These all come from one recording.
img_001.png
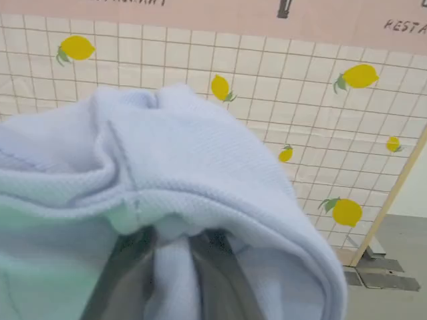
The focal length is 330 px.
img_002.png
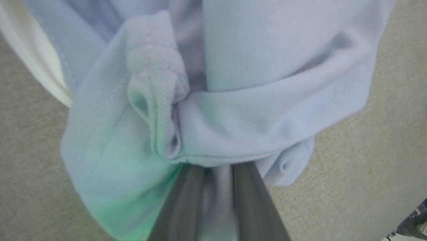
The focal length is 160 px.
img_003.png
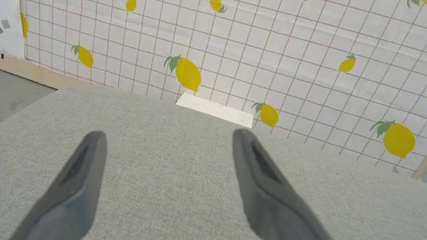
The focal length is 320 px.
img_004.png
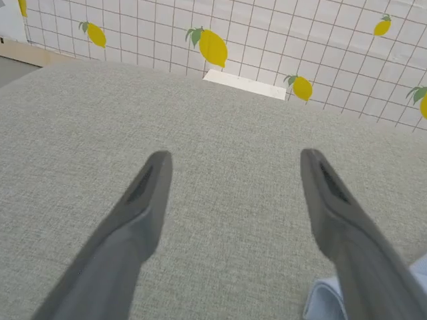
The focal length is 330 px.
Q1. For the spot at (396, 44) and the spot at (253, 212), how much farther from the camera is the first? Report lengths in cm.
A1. 50.4

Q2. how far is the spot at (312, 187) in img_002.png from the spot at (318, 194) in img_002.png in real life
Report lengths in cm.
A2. 0.9

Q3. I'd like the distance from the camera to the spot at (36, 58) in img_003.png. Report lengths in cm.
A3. 101.3

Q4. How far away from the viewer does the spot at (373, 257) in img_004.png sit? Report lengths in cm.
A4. 6.7

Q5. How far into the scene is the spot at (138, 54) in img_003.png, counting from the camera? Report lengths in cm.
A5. 94.0

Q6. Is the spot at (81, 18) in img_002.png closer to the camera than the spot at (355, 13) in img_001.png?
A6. yes

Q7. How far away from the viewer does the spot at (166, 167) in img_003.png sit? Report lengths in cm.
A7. 31.6

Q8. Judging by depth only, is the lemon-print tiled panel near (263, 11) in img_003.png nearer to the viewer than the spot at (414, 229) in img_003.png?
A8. no

